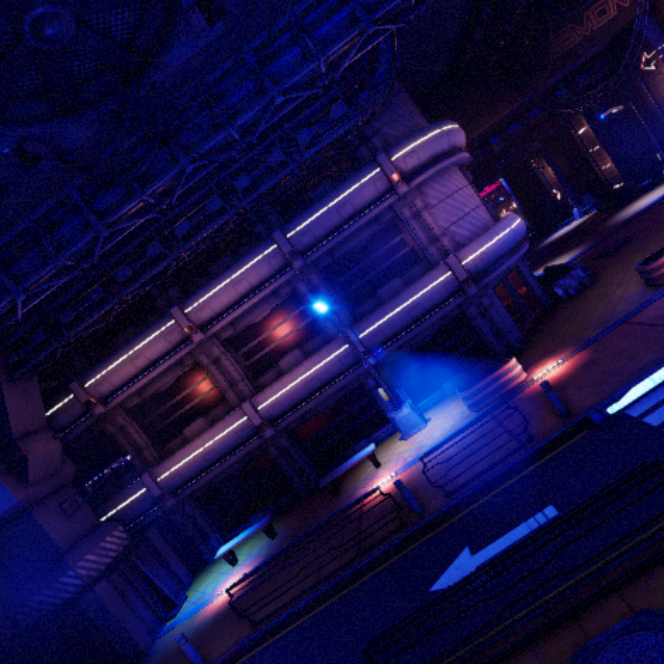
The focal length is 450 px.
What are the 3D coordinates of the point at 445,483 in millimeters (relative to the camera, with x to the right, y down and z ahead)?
(2841, 3765, 10905)

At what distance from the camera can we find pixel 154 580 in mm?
16778

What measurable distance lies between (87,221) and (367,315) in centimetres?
989

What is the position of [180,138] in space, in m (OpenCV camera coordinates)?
(-3.38, -4.37, 10.62)

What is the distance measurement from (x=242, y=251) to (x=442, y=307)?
8334 mm

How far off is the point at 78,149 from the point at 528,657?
570 inches

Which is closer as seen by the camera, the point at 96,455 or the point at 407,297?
the point at 407,297

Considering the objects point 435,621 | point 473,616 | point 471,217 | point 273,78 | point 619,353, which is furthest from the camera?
point 471,217

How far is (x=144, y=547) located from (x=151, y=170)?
14.4 meters

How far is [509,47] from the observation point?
2180 cm

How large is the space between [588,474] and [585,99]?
29635 millimetres

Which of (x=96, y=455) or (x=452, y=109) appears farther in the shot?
(x=452, y=109)

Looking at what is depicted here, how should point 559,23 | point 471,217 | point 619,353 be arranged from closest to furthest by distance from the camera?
point 619,353 → point 471,217 → point 559,23

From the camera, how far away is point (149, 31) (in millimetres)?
9337

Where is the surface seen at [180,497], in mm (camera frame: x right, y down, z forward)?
(-6149, 6827, 18900)

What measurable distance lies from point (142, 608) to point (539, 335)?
17842mm

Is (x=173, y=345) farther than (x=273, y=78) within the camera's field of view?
Yes

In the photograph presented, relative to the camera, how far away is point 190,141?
1057cm

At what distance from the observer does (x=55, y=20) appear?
7.48m

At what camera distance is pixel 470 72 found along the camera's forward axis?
24.8 m

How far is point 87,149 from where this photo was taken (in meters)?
12.6

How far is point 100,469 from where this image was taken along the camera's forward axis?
20078 mm

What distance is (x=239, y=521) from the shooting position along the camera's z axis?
19755 mm
